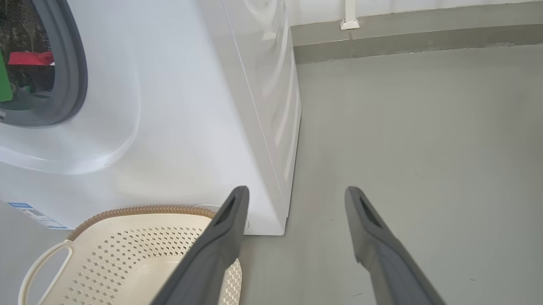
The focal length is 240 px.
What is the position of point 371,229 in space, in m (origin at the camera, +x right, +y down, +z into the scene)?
(0.034, 0.027, 0.080)

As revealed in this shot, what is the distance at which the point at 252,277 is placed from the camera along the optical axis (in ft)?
1.443

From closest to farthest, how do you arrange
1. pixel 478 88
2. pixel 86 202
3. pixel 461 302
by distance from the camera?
pixel 461 302, pixel 86 202, pixel 478 88

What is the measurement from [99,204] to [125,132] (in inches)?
8.74

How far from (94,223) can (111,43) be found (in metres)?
0.326

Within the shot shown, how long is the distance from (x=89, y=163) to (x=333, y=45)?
91.7cm

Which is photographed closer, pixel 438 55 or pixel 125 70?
pixel 125 70

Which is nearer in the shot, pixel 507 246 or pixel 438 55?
pixel 507 246

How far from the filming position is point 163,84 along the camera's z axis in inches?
10.03

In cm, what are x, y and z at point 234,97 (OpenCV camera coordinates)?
(-3.9, -5.7, 26.0)

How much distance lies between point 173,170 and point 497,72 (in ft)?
3.299

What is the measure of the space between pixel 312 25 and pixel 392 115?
686mm

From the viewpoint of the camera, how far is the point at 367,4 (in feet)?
3.626

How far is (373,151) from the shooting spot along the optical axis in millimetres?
610

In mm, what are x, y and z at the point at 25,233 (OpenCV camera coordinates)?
(-670, 221, 654)

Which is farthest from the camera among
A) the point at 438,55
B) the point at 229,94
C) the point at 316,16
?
the point at 316,16

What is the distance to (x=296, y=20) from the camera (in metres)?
1.159

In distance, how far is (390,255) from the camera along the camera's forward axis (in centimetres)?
7.0

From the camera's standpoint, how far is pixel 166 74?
9.69 inches

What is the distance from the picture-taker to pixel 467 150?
54.7cm

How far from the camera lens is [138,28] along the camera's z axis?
219 millimetres

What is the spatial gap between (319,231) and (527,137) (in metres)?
0.564
